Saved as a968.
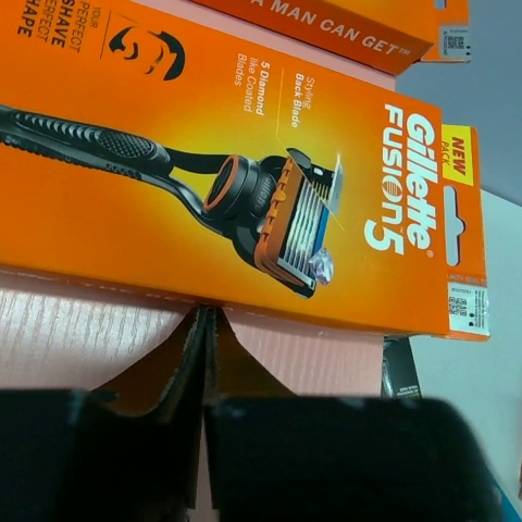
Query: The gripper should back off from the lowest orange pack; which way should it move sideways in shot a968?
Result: Right
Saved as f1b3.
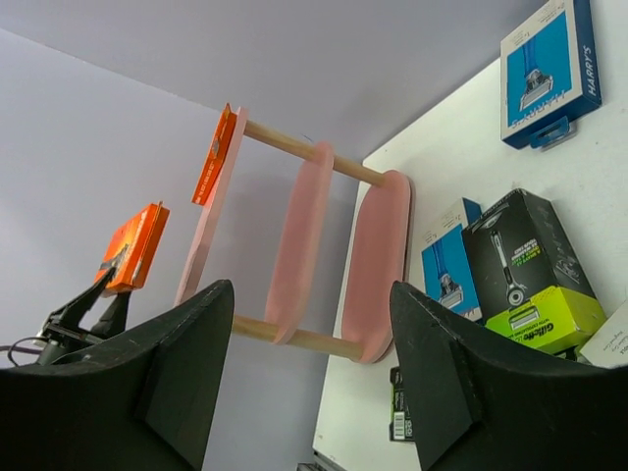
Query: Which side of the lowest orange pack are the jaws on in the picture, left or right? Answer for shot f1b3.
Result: Right
